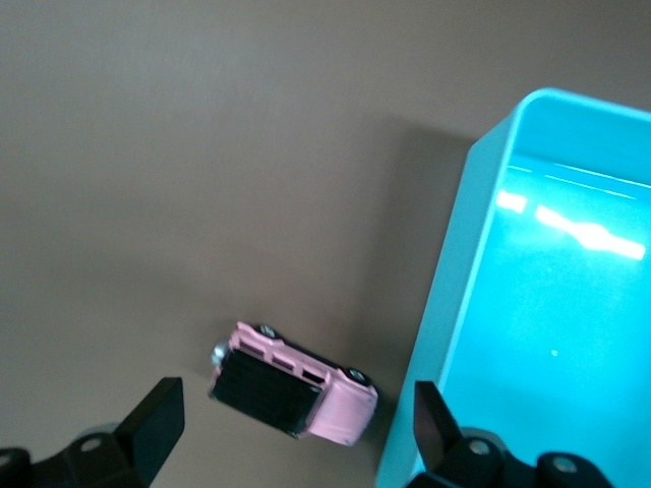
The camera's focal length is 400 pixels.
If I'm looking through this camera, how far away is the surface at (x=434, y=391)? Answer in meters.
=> 0.135 meters.
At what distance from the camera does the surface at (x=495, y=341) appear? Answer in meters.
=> 0.317 meters.
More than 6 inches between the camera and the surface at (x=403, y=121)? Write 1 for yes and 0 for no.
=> 1
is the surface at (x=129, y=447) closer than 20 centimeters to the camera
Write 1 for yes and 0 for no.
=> 1
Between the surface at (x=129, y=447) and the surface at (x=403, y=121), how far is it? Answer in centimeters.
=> 27.2 centimeters.
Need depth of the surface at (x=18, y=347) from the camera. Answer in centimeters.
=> 32.7 centimeters.
